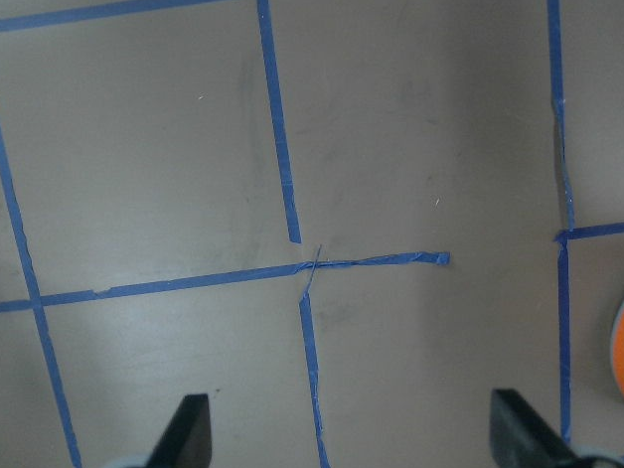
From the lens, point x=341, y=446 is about 45.6 centimeters away.
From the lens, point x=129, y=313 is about 43.0 centimeters away.
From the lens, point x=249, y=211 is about 41.2 centimeters away.
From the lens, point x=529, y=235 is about 41.5 centimeters away.
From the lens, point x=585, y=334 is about 43.3 centimeters away.
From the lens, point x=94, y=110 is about 39.5 centimeters away.
